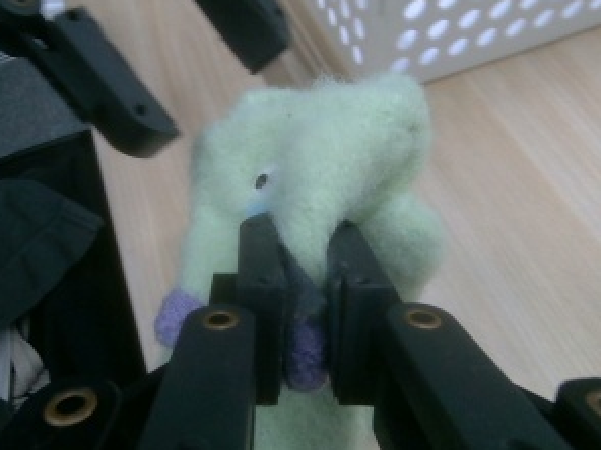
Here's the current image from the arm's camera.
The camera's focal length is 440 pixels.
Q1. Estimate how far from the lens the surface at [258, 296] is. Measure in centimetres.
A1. ~7.4 cm

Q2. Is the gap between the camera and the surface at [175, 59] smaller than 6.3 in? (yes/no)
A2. no

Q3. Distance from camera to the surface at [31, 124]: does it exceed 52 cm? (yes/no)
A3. yes

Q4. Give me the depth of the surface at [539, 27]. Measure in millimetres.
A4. ~225 mm

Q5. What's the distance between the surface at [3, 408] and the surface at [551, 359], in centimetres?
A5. ~27.7 cm

